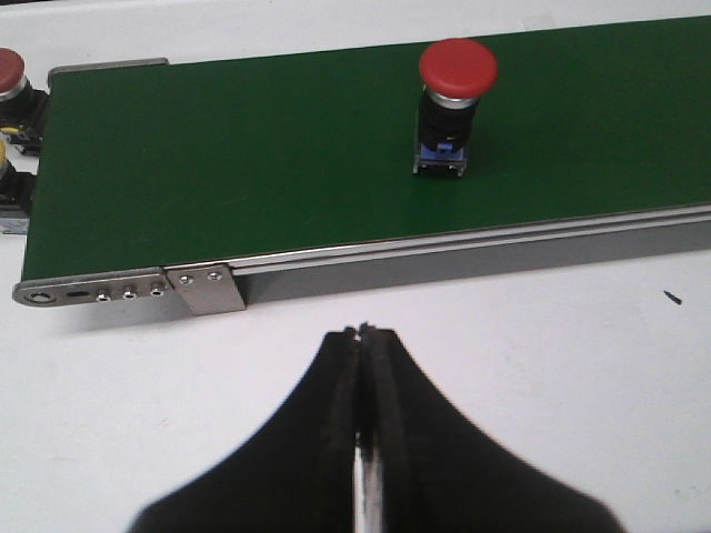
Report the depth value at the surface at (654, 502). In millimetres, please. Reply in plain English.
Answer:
In camera coordinates, the surface at (654, 502) has a depth of 312 millimeters.
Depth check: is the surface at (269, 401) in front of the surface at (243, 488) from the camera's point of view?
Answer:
No
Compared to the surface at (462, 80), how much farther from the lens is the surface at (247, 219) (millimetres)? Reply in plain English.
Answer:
Relative to the surface at (462, 80), the surface at (247, 219) is further back by 50 millimeters.
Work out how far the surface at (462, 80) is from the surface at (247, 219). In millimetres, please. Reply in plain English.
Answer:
The estimated distance from the surface at (247, 219) to the surface at (462, 80) is 140 millimeters.
